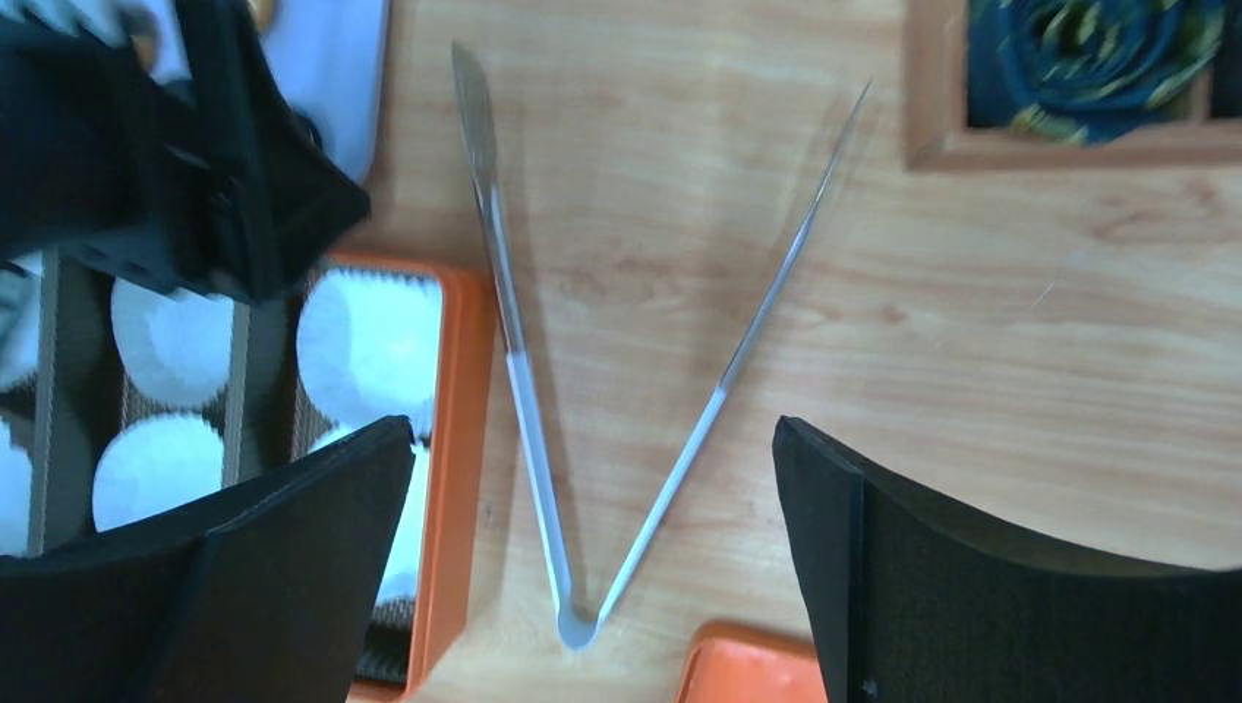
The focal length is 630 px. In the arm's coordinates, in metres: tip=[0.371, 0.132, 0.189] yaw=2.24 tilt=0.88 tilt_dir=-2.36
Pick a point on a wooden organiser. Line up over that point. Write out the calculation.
Wooden organiser: pixel (1201, 139)
Going straight down, the gripper lands at: (649, 389)
Error right in the image ≈ 0.213 m
Error up in the image ≈ 0.100 m
Image right, in the arm's axes = (cos(yaw), sin(yaw)) = (cos(2.24), sin(2.24)) = (-0.620, 0.784)
Image up, in the arm's axes = (-sin(yaw), cos(yaw)) = (-0.784, -0.620)
Move = error right × image right + error up × image up = 0.213 × (-0.620, 0.784) + 0.100 × (-0.784, -0.620) = (-0.210, 0.105) m
Target = tip + move = (0.371, 0.132) + (-0.210, 0.105) = (0.161, 0.237) m
Distance to move = √((-0.210)² + 0.105²) = 0.235 m
Lined up before moving (within 0.02 m)? 0.235 ≥ 0.02, so no
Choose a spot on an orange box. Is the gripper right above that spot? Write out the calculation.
Orange box: pixel (747, 667)
Going straight down, the gripper lands at: (649, 389)
Error right in the image ≈ 0.049 m
Error up in the image ≈ -0.138 m
Image right, in the arm's axes = (cos(yaw), sin(yaw)) = (cos(2.24), sin(2.24)) = (-0.620, 0.784)
Image up, in the arm's axes = (-sin(yaw), cos(yaw)) = (-0.784, -0.620)
Move = error right × image right + error up × image up = 0.049 × (-0.620, 0.784) + (-0.138) × (-0.784, -0.620) = (0.078, 0.124) m
Target = tip + move = (0.371, 0.132) + (0.078, 0.124) = (0.449, 0.256) m
Distance to move = √(0.078² + 0.124²) = 0.146 m
Lined up (within 0.02 m)? 0.146 ≥ 0.02, so no
